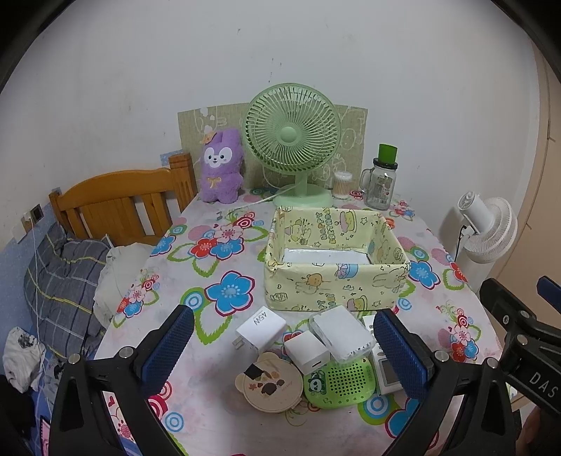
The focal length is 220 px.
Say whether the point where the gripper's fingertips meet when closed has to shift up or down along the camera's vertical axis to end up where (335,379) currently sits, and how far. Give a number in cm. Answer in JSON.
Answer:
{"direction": "down", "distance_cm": 13.1}

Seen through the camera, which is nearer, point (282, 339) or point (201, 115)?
point (282, 339)

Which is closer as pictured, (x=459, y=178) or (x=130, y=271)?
(x=130, y=271)

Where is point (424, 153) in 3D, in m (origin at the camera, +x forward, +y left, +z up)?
(0.597, -0.507, 0.330)

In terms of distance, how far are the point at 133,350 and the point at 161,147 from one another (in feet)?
2.48

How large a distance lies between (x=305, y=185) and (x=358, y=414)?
544mm

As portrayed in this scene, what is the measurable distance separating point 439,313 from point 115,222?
1139 millimetres

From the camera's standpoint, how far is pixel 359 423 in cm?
17.8

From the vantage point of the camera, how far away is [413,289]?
13.51 inches

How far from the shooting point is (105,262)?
0.66m

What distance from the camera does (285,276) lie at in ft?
0.89

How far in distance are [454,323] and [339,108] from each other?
2.057ft

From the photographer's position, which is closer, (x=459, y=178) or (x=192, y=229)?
(x=192, y=229)

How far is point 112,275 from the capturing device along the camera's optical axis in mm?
449

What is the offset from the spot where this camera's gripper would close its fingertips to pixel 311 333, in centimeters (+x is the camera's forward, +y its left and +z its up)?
(13.2, -3.8, -8.0)

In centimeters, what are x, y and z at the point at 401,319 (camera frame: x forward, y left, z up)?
(29.6, -19.1, -11.9)

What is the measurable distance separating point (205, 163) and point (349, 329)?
56.9cm

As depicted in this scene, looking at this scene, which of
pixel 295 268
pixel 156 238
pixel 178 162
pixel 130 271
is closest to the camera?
pixel 295 268

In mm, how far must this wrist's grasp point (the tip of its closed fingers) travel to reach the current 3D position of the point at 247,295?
231

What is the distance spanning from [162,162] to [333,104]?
603mm

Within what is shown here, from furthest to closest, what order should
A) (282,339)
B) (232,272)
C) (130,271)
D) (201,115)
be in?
(201,115) → (130,271) → (232,272) → (282,339)

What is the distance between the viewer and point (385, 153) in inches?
19.44

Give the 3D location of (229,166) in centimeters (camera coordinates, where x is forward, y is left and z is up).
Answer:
(57.3, 15.1, 22.6)

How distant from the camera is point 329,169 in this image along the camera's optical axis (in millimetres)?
666

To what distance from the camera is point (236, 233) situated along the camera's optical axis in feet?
1.62

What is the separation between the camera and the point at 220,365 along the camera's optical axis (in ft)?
0.81

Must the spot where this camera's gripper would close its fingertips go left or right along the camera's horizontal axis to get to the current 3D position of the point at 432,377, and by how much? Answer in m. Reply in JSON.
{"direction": "right", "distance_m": 0.056}
